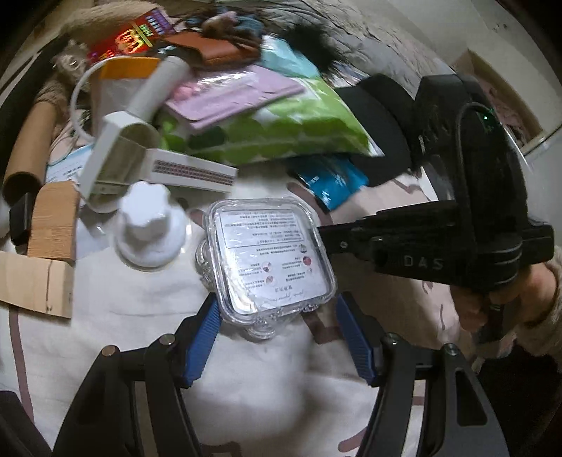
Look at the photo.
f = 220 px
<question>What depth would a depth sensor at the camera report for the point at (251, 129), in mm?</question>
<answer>128 millimeters</answer>
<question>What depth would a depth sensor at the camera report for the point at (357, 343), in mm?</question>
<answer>85 millimeters</answer>
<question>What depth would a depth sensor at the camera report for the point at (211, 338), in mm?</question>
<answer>97 millimeters</answer>
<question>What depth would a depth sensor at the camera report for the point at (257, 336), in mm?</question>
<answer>120 millimeters</answer>
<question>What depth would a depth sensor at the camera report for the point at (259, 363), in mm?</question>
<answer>122 millimeters</answer>
